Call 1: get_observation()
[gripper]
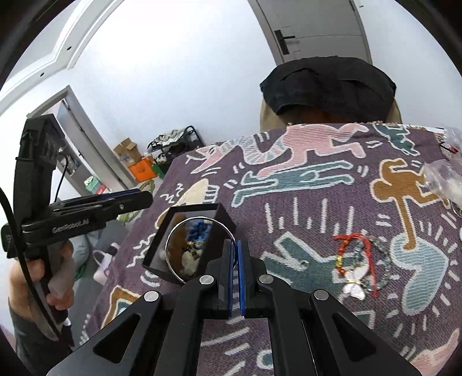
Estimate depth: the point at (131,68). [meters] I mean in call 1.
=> 1.33 m
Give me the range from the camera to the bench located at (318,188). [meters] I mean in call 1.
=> 0.28 m
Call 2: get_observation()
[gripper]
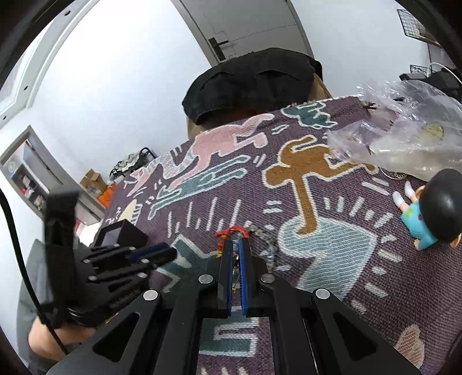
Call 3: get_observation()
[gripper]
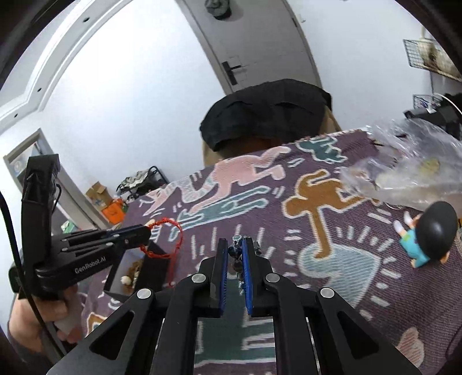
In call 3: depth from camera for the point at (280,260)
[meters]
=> 0.24 m
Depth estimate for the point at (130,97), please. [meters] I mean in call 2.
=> 1.34 m
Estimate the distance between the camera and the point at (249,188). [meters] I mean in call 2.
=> 0.27 m
